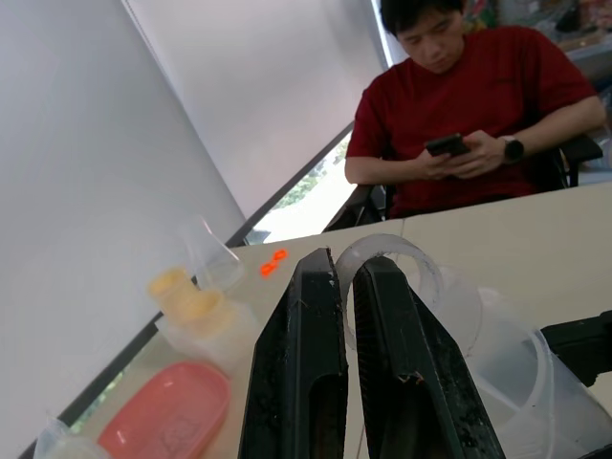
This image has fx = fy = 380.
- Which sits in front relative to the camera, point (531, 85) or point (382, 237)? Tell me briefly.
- Point (382, 237) is closer to the camera.
